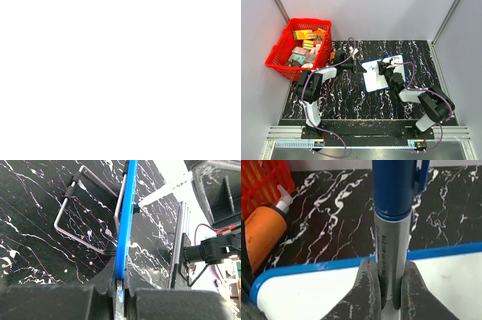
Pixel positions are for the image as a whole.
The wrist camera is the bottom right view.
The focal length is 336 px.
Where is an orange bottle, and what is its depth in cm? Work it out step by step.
Location: (269, 229)
Edges: (249, 216), (280, 238)
Span in the image = √((280 − 249)² + (238 − 216)²) = 38 px
Real span ≈ 5.6 cm
Depth = focal length × real span ÷ span in the image = 336 × 5.6 ÷ 38 = 49.5 cm
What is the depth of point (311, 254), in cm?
48.7
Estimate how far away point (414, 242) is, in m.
0.450
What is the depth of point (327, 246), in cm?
48.9
